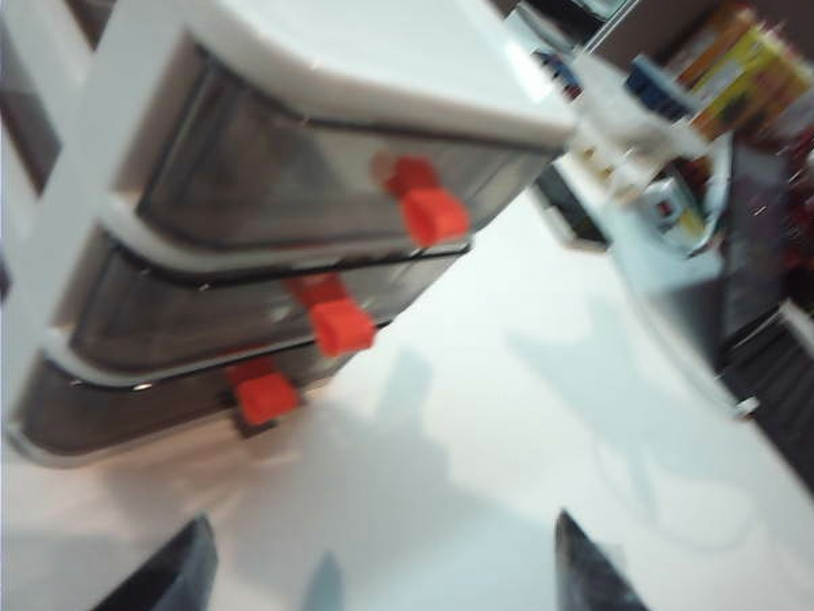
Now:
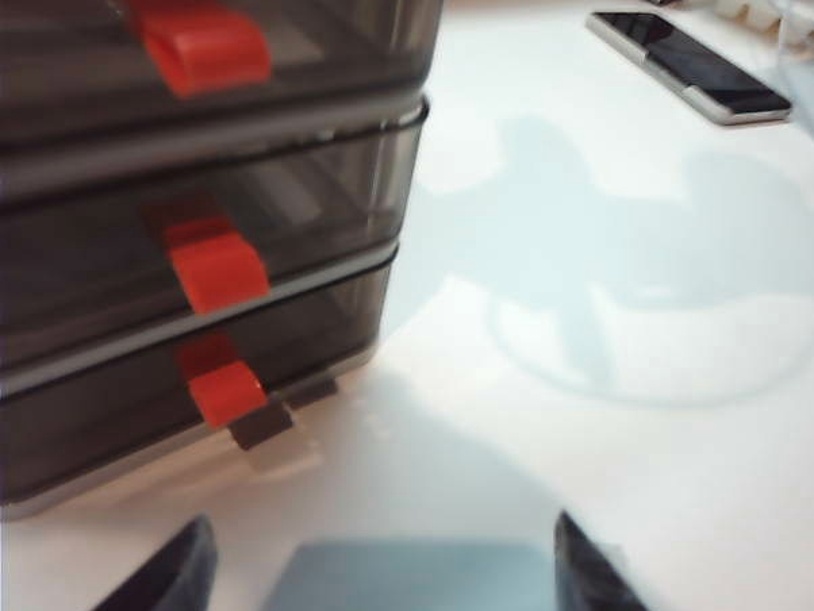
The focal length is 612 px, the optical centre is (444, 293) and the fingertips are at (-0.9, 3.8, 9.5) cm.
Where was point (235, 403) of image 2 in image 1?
[273, 407]
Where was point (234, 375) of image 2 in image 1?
[273, 386]
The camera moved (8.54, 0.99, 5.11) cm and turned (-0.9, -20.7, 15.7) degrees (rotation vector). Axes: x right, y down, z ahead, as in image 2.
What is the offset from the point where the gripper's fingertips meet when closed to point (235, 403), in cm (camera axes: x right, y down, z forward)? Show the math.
In image 1: (273, 407)
Lens distortion: small
With the camera's turn undone = (273, 407) rotated by (0.9, 20.7, -15.7) degrees = (531, 405)
Disparity in x = 531 − 235 = 296 px
Pixels from centre = 531 − 444 = 87 px
Depth = (focal length × move right − pixels from centre × move ahead) ÷ disparity = (612 × 8.54 − 87 × 5.11) ÷ 296 = (5226.48 − 444.57) ÷ 296 = 4781.91 ÷ 296 = 16.2 cm
Right of the camera = (x − centre x) × depth ÷ focal length = (235 − 444) × 16.2 ÷ 612 = -5.5 cm
Down from the camera = (y − centre y) × depth ÷ focal length = (403 − 293) × 16.2 ÷ 612 = 2.9 cm
From the fingertips = (right, down, depth) − fingertips = (-5.5, 2.9, 16.2) − (-0.9, 3.8, 9.5) = (-4.6, -0.9, 6.7) cm
Between the fingers? no
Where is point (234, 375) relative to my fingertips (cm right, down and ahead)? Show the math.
In image 1: (273, 386)
Lens distortion: small
With the camera's turn undone = (273, 386) rotated by (0.9, 20.7, -15.7) degrees = (525, 386)
Disparity in x = 525 − 234 = 291 px
Pixels from centre = 525 − 444 = 81 px
Depth = (focal length × move right − pixels from centre × move ahead) ÷ disparity = (612 × 8.54 − 81 × 5.11) ÷ 291 = (5226.48 − 413.91) ÷ 291 = 4812.57 ÷ 291 = 16.5 cm
Right of the camera = (x − centre x) × depth ÷ focal length = (234 − 444) × 16.5 ÷ 612 = -5.7 cm
Down from the camera = (y − centre y) × depth ÷ focal length = (375 − 293) × 16.5 ÷ 612 = 2.2 cm
From the fingertips = (right, down, depth) − fingertips = (-5.7, 2.2, 16.5) − (-0.9, 3.8, 9.5) = (-4.8, -1.6, 7.0) cm
Between the fingers? no
